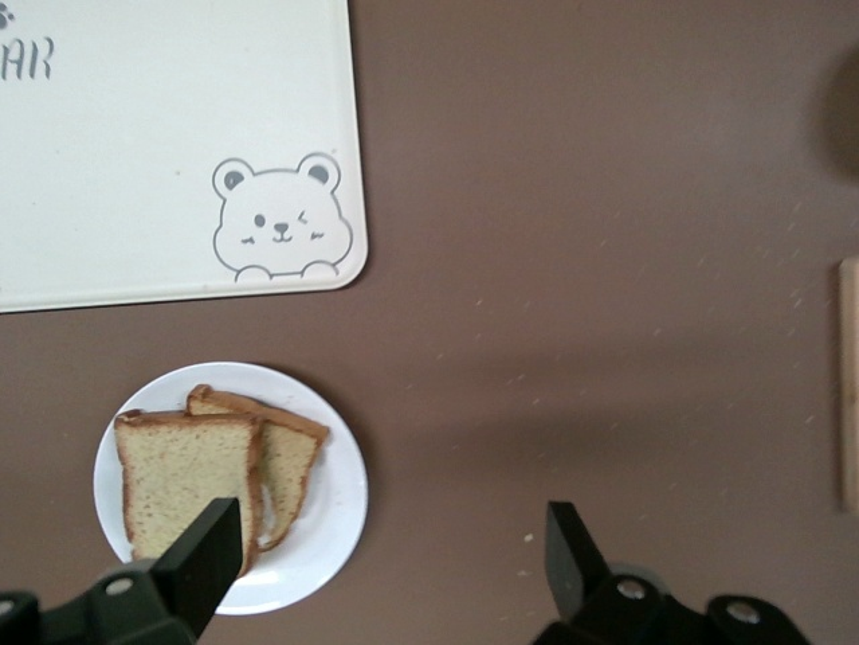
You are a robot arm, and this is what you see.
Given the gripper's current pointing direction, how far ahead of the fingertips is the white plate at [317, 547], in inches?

10.7 inches

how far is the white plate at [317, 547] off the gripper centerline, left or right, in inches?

3.5 inches to the left

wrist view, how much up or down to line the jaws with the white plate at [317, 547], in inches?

6.6 inches down

